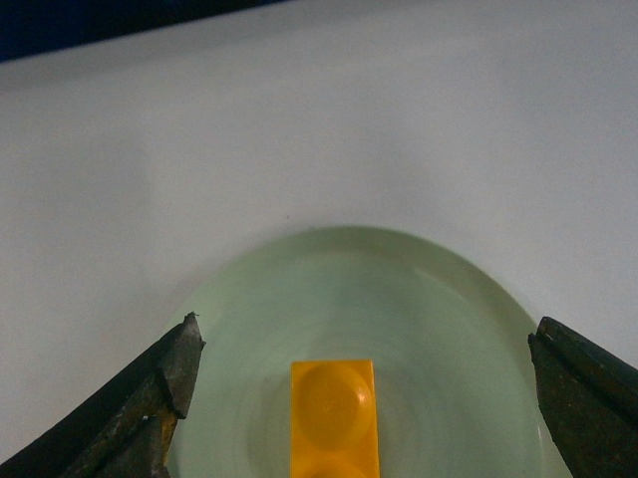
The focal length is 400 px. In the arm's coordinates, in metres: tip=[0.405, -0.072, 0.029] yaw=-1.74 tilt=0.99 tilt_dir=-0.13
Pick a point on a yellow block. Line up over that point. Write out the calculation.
Yellow block: at (335, 414)
Spot straight below the gripper: (363, 360)
Gap right in the image ≈ -0.011 m
Gap up in the image ≈ -0.015 m
Image right, in the arm's axes = (cos(yaw), sin(yaw)) = (cos(-1.74), sin(-1.74)) = (-0.168, -0.986)
Image up, in the arm's axes = (-sin(yaw), cos(yaw)) = (0.986, -0.168)
Move = gap right × image right + gap up × image up = -0.011 × (-0.168, -0.986) + (-0.015) × (0.986, -0.168) = (-0.013, 0.013) m
Target = tip + move = (0.405, -0.072) + (-0.013, 0.013) = (0.392, -0.059) m
Distance to move = √((-0.013)² + 0.013²) = 0.018 m
Lined up before the move (within 0.02 m)? 0.018 < 0.02, so yes
